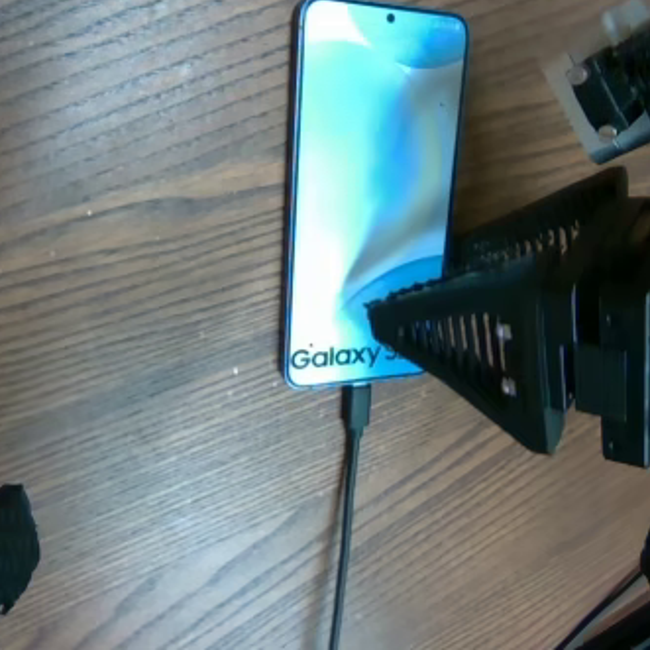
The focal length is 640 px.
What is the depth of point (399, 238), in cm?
27.5
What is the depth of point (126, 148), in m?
0.230
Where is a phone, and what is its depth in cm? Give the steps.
Pixel: (379, 52)
Edge pixels: (363, 379), (383, 3)
Apparent span = sqrt((383 - 363)^2 + (379 - 3)^2) = 377 px
True span ≈ 15.6 cm
Distance from the camera = focal length * true span / apparent span = 640 * 15.6 / 377 = 26.5 cm
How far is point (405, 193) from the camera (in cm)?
27.1
